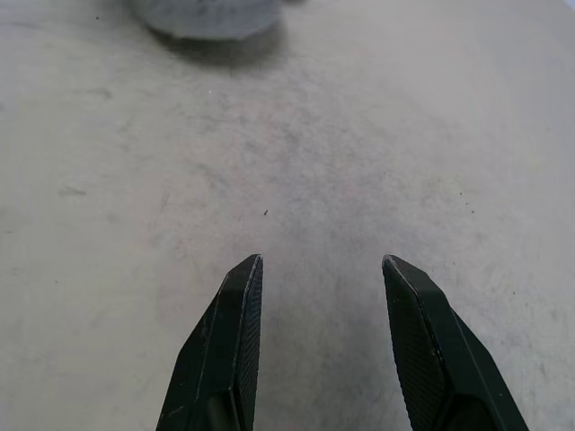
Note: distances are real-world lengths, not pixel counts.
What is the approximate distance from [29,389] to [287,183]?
130mm

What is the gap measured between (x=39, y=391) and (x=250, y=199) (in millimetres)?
106

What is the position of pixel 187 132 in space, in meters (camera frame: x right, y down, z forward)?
(-0.048, -0.042, 0.178)

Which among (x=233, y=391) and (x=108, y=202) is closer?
(x=233, y=391)

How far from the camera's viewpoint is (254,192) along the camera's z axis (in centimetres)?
17.3

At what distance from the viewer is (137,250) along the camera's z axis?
13.9 centimetres

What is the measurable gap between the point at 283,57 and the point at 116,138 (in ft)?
0.412

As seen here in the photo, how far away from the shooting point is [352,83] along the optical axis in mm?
247

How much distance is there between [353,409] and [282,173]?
112mm

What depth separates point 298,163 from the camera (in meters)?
0.192

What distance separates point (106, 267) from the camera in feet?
0.433

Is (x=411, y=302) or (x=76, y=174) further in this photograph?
(x=76, y=174)

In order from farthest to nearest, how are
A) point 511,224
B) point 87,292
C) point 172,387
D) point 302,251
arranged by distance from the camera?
point 511,224
point 302,251
point 87,292
point 172,387

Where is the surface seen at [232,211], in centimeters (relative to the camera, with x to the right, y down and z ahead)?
(-2.3, -0.2, 16.3)

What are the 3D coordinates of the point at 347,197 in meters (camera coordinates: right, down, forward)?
(0.035, -0.009, 0.191)

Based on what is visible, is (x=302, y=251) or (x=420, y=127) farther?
(x=420, y=127)

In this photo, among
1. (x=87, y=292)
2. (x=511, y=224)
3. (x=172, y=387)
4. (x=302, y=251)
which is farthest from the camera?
(x=511, y=224)

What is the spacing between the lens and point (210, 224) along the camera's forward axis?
6.15 inches

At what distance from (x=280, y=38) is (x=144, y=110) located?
4.60 inches

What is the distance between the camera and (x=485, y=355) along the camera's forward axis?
0.066 m

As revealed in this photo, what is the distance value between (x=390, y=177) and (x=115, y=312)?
0.528ft

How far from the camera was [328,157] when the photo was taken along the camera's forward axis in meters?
0.203

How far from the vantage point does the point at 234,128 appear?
0.190 m
